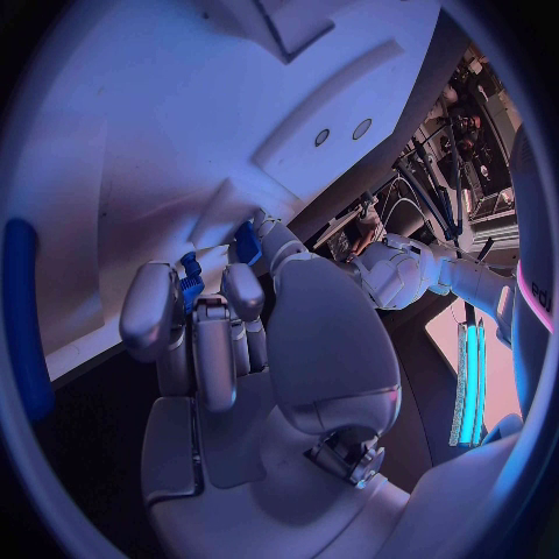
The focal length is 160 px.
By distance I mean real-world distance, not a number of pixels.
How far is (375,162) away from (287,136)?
297 mm

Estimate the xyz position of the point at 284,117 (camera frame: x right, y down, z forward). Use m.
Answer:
(0.005, -0.069, 0.066)

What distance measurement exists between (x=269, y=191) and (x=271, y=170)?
32 mm

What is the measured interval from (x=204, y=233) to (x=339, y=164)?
14.8 cm

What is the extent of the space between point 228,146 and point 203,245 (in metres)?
0.065

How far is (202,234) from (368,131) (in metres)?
0.167

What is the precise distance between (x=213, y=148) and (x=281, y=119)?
0.124 feet

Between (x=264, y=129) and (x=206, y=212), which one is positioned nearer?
(x=264, y=129)

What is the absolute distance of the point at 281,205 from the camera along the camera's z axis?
0.156 m

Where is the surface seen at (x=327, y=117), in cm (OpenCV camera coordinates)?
(3.1, -7.7, 7.1)

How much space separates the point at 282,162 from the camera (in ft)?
0.290

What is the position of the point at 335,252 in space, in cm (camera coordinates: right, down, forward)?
(75.5, -26.7, 184.1)

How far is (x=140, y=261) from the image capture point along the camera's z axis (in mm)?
80

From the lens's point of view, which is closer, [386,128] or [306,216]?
[386,128]

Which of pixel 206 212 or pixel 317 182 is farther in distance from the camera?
pixel 317 182

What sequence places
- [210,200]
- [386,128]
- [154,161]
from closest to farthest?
[154,161], [210,200], [386,128]

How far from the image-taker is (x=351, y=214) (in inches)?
52.61

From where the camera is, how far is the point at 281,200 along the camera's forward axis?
149 millimetres

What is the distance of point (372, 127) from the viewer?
106 mm

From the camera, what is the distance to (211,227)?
10.1 centimetres

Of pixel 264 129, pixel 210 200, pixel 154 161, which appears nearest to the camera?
pixel 154 161

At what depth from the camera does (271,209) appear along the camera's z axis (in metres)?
0.144

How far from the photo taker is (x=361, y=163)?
0.212 m
